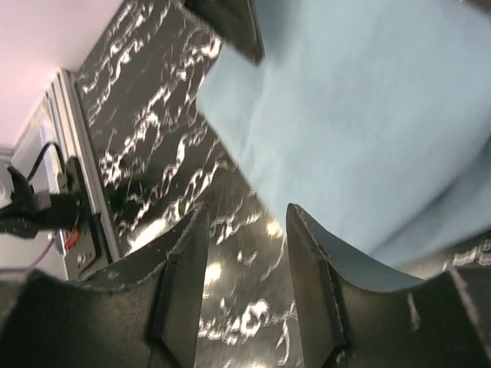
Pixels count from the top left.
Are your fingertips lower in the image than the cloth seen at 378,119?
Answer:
Yes.
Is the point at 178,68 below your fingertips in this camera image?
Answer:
No.
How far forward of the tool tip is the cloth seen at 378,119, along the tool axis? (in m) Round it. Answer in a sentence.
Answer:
Projected onto the approach axis, the distance from the fingertips to the cloth seen at 378,119 comes to 0.12 metres.
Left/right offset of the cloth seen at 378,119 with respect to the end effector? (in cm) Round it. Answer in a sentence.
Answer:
To line the gripper up with the cloth seen at 378,119, it needs to move 10 centimetres to the right.
